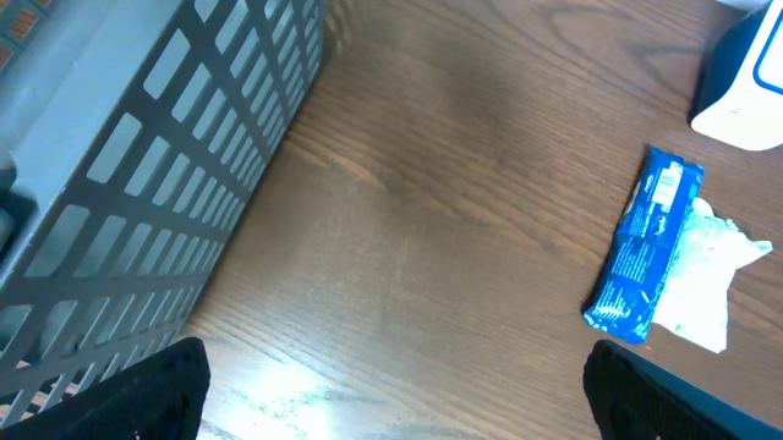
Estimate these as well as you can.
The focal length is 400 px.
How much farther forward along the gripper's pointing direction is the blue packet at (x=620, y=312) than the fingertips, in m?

Close to 0.218 meters.

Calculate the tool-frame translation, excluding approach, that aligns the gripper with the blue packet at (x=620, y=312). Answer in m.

You'd move 0.208 meters to the right and 0.163 meters down.

